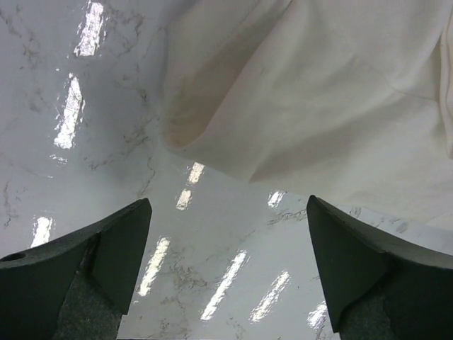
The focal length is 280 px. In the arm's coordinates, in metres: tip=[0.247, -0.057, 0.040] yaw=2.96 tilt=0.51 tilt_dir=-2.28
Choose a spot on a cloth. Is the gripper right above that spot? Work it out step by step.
Cloth: at (321, 98)
Going straight down, the gripper lands at: (214, 178)
Gap right in the picture ≈ 0.069 m
Gap up in the picture ≈ 0.046 m
Picture right, in the arm's axes = (cos(yaw), sin(yaw)) = (cos(2.96), sin(2.96)) = (-0.984, 0.181)
Picture up, in the arm's axes = (-sin(yaw), cos(yaw)) = (-0.181, -0.984)
Move = gap right · picture right + gap up · picture up = 0.069 · (-0.984, 0.181) + 0.046 · (-0.181, -0.984) = (-0.076, -0.033) m
New position = tip + move = (0.247, -0.057) + (-0.076, -0.033) = (0.171, -0.090) m
Distance to move = √((-0.076)² + (-0.033)²) = 0.083 m
Lined up (within 0.02 m)? 0.083 ≥ 0.02, so no
